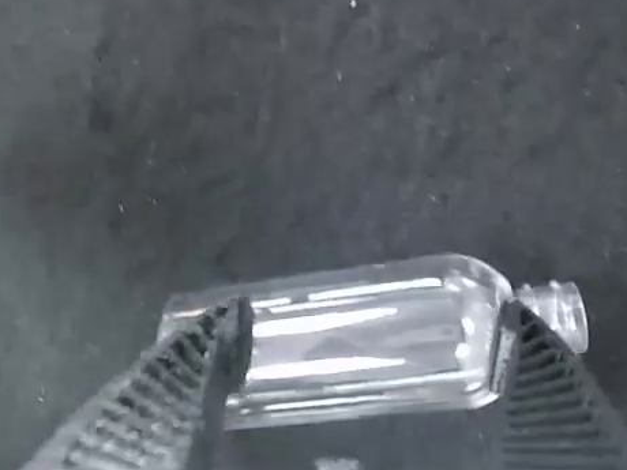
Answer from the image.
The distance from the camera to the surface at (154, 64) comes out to 22.9cm.
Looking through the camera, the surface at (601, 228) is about 17.8cm away.
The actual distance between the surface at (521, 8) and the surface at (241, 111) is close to 9.6cm.
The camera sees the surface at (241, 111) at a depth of 21.6cm.
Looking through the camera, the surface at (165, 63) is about 22.7cm away.
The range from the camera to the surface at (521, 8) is 19.3cm.
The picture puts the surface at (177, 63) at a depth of 22.6cm.
